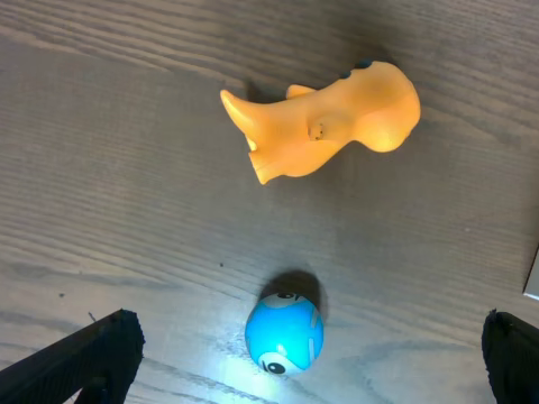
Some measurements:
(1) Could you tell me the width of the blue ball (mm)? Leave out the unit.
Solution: 56
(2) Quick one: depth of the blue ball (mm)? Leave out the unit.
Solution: 253
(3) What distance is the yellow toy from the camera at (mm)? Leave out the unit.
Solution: 263
